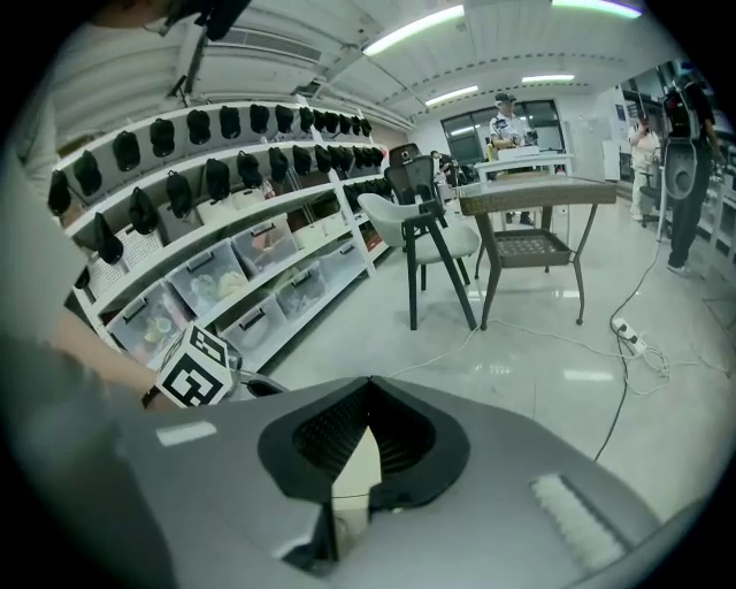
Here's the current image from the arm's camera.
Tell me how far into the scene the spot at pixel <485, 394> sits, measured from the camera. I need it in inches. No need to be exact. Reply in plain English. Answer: The estimated depth of the spot at pixel <485, 394> from the camera is 22 inches.
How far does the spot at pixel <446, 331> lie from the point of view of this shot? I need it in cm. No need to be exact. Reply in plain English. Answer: The spot at pixel <446, 331> has a depth from the camera of 90 centimetres.
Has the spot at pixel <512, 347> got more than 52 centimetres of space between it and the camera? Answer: yes
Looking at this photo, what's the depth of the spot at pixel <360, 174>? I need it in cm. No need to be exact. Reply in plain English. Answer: Along the camera's viewing axis, the spot at pixel <360, 174> is 181 centimetres out.
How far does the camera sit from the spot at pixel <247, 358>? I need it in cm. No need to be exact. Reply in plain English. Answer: Relative to the camera, the spot at pixel <247, 358> sits at a depth of 97 centimetres.
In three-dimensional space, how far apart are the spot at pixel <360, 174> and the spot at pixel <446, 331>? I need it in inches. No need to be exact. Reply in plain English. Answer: The spot at pixel <446, 331> lies at a distance from the spot at pixel <360, 174> of about 76 inches.
